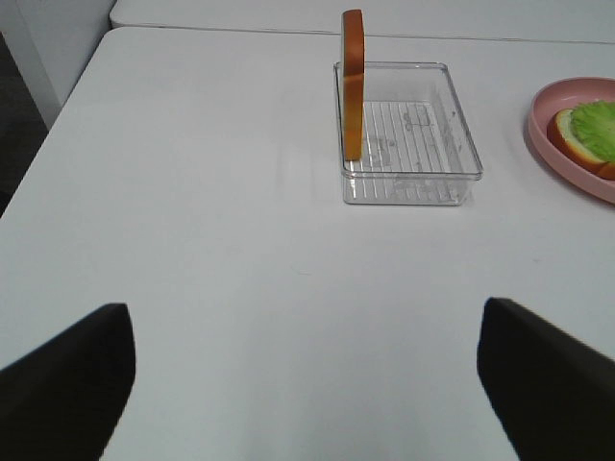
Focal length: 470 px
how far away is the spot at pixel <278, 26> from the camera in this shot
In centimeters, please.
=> 70.6 cm
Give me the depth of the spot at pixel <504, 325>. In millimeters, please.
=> 107 mm
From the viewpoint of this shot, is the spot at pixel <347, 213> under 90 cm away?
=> yes
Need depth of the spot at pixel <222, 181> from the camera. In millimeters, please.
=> 495 mm
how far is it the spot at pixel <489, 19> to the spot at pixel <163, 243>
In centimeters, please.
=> 60.3 cm
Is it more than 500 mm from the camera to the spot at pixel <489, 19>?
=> yes
